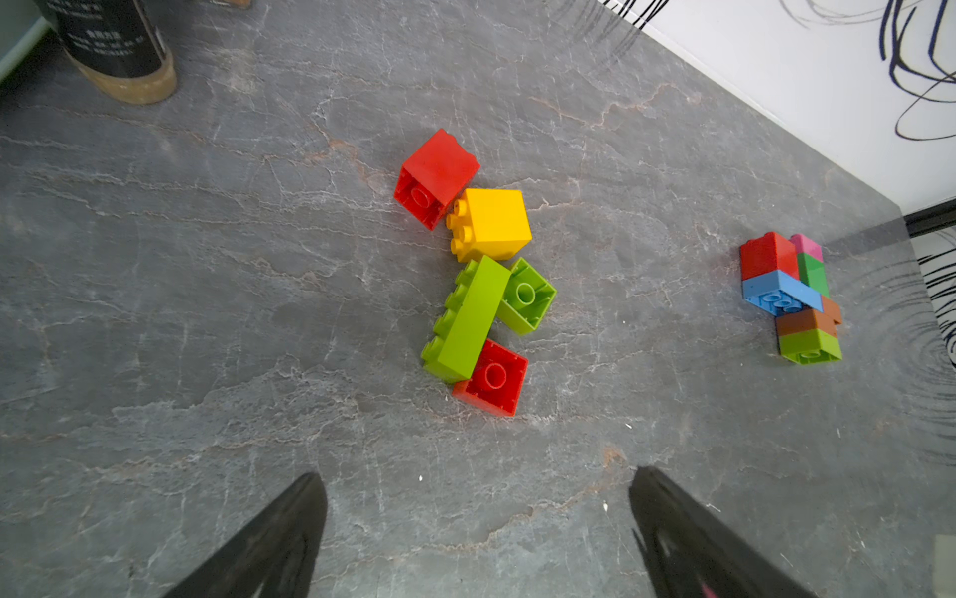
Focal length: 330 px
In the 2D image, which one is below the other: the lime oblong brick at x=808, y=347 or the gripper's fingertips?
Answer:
The gripper's fingertips appear below the lime oblong brick at x=808, y=347 in the 2D image.
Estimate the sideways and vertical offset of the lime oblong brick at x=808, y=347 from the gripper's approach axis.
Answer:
To line the gripper up with the lime oblong brick at x=808, y=347 in its own frame, it should move 30.9 cm to the right and 8.8 cm down.
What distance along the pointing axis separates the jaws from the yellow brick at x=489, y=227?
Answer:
The yellow brick at x=489, y=227: 13.2 cm.
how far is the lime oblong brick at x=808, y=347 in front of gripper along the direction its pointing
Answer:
19.5 cm from the fingertips.
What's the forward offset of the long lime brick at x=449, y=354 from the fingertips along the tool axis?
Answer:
That'd be 7.7 cm.
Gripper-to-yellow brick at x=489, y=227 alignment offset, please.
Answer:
0.9 cm to the right and 3.5 cm up to line up with the yellow brick at x=489, y=227.
